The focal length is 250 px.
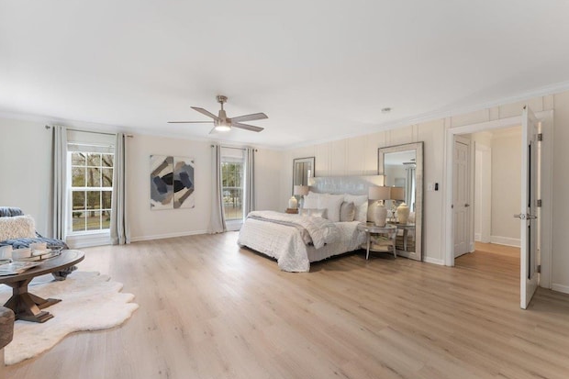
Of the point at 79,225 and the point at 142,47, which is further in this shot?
the point at 79,225

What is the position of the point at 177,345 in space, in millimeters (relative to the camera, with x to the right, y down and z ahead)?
(-827, 1208, 1962)

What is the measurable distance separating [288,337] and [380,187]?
124 inches

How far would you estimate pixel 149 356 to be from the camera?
1.83 m

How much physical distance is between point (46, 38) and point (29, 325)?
2.47m

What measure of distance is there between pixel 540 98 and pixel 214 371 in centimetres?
459

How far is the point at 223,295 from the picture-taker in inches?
113

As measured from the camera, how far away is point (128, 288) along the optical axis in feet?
9.94

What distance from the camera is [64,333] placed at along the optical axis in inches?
82.2

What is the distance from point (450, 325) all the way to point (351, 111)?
3.10 m

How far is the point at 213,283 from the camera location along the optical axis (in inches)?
127

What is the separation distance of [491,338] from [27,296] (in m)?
4.12

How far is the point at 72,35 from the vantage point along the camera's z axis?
2.12m

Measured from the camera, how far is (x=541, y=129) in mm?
3129

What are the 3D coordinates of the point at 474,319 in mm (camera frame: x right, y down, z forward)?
(1772, 1211, 2354)

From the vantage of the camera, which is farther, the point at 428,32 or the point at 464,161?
the point at 464,161

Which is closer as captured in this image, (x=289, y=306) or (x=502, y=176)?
(x=289, y=306)

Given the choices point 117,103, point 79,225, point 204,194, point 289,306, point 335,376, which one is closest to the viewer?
point 335,376

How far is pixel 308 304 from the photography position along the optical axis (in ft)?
8.73

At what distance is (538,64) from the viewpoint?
2526mm

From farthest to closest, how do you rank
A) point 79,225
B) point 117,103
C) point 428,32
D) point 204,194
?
point 204,194 → point 79,225 → point 117,103 → point 428,32

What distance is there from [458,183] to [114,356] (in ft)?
16.5

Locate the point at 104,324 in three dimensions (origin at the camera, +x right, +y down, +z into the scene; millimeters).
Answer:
(-1578, 1181, 2220)
